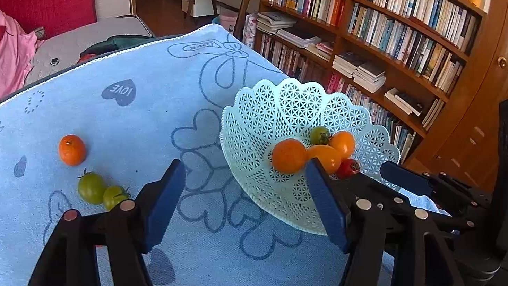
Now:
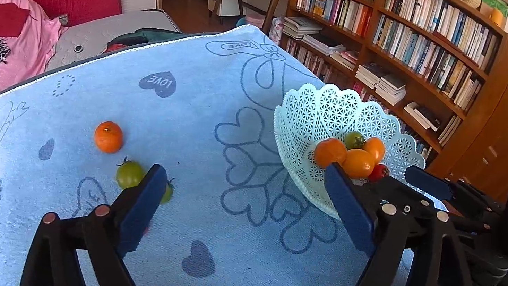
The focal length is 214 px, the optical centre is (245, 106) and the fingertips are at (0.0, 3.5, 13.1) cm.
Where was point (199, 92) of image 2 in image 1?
[158, 98]
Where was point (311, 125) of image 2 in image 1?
[271, 122]
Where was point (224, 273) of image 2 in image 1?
[184, 281]
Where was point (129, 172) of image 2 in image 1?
[89, 184]
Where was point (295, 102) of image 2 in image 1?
[250, 100]
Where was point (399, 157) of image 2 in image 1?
[372, 149]
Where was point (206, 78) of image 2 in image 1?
[165, 83]
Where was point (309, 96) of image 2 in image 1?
[266, 93]
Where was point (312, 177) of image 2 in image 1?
[272, 179]
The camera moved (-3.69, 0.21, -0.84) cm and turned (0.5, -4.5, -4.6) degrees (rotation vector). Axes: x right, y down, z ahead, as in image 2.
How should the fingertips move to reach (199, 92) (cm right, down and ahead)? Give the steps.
Same point in image 1: (158, 98)
Lens distortion: too large to triangulate
Depth by eye ≈ 33.2 cm
Right of the camera = (x - centre x) · depth / focal length = (199 - 245) · 33.2 / 214 = -7.1 cm
Down from the camera = (y - centre y) · depth / focal length = (92 - 106) · 33.2 / 214 = -2.2 cm
From the fingertips = (right, down, depth) - fingertips = (-7.1, -2.2, 33.2) - (0.0, 3.5, 13.1) = (-7.1, -5.7, 20.1) cm
Between the fingers? no
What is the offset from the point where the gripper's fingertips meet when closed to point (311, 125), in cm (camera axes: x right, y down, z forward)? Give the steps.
Same point in image 1: (271, 122)
Lens distortion: too large to triangulate
Depth by eye ≈ 28.7 cm
Right of the camera ≈ 9.2 cm
Down from the camera ≈ 2.6 cm
From the fingertips = (right, down, depth) - fingertips = (9.2, 2.6, 28.7) - (0.0, 3.5, 13.1) = (9.2, -0.9, 15.6) cm
Between the fingers? no
